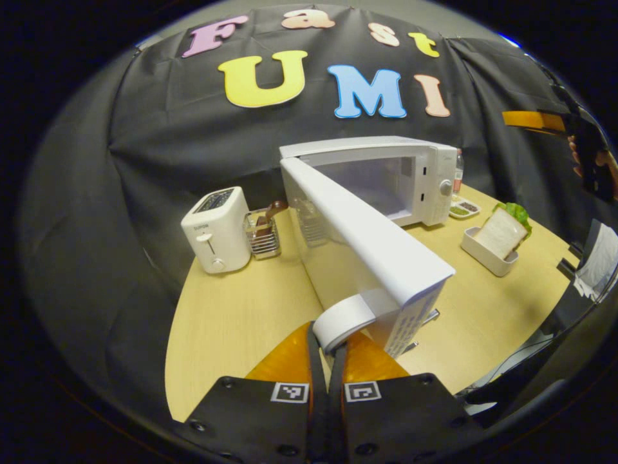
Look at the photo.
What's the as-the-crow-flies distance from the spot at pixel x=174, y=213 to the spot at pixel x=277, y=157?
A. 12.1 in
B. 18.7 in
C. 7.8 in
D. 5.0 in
B. 18.7 in
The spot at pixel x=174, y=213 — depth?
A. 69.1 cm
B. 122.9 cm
A. 69.1 cm
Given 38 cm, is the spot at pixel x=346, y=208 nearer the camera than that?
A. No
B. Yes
B. Yes
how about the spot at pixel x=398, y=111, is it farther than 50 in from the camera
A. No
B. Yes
A. No
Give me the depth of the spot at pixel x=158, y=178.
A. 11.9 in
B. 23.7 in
B. 23.7 in
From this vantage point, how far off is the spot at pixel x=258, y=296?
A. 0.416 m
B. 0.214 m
A. 0.416 m
